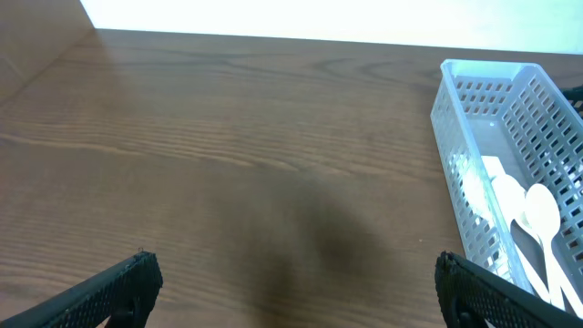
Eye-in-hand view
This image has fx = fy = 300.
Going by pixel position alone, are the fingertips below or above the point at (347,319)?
Above
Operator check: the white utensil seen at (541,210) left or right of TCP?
Right
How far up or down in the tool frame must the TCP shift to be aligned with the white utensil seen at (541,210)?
120mm down
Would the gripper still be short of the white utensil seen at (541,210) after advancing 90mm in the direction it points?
Yep
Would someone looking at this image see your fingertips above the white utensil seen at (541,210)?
Nope
